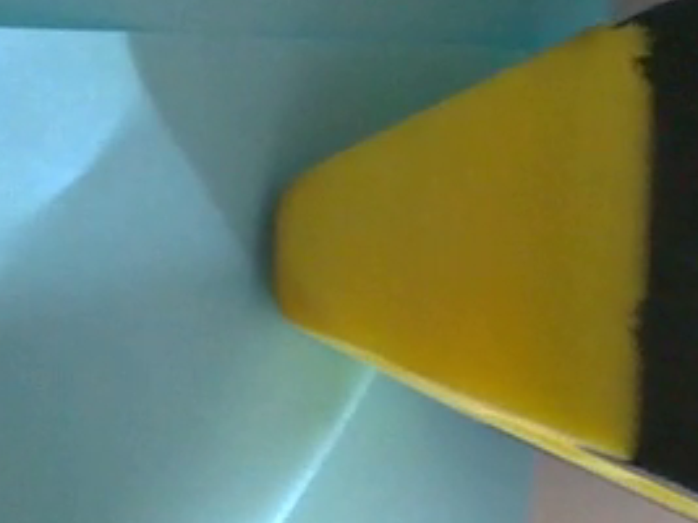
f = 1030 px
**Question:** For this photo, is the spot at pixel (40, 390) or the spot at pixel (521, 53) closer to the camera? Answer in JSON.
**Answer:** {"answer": "spot at pixel (40, 390)"}

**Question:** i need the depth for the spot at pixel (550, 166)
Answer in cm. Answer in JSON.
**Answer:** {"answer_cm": 8.8}

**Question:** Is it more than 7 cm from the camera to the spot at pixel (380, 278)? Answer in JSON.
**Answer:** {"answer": true}

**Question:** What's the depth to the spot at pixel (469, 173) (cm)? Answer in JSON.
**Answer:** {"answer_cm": 9.3}

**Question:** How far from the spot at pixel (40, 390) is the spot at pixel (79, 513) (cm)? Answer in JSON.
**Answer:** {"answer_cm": 1.4}

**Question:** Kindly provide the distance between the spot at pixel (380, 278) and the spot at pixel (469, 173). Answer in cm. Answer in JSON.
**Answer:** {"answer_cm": 1.3}

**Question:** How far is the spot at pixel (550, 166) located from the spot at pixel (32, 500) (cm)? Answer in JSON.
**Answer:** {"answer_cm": 5.4}

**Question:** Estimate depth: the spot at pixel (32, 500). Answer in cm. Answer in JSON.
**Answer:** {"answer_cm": 9.2}

